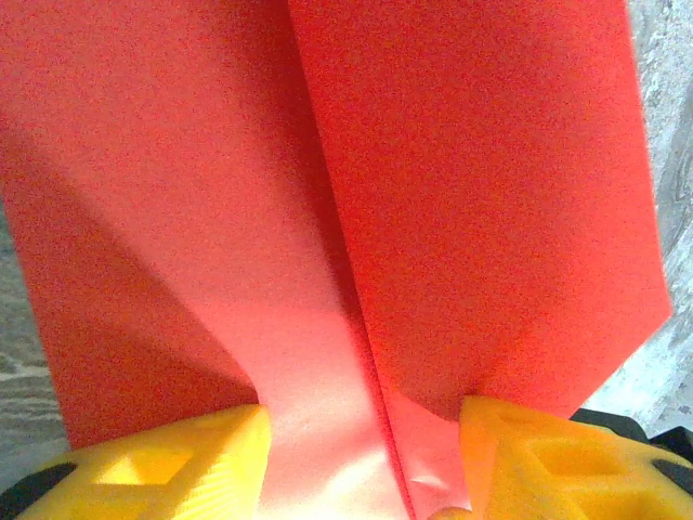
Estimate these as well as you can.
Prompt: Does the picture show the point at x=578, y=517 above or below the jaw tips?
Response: below

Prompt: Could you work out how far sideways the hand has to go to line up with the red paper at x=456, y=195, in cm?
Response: 1.7 right

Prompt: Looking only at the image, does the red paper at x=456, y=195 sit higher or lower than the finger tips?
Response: higher

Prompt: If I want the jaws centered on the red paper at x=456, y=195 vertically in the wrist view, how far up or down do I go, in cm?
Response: 5.0 up

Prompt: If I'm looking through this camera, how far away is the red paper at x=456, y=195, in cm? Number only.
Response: 7.4

